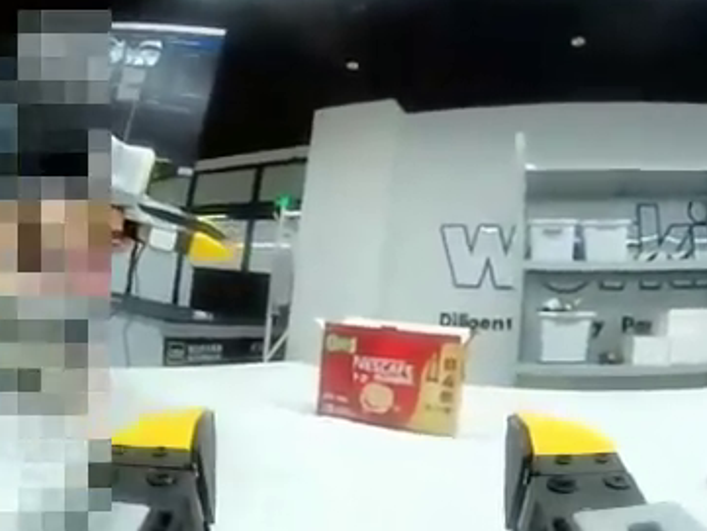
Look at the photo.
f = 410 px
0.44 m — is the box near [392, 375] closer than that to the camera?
No.
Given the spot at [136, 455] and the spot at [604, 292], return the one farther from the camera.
spot at [604, 292]
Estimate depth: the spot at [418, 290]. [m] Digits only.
3.00
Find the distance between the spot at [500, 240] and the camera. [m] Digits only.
2.80
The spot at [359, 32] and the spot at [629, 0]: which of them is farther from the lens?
spot at [359, 32]
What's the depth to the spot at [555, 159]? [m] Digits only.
2.68
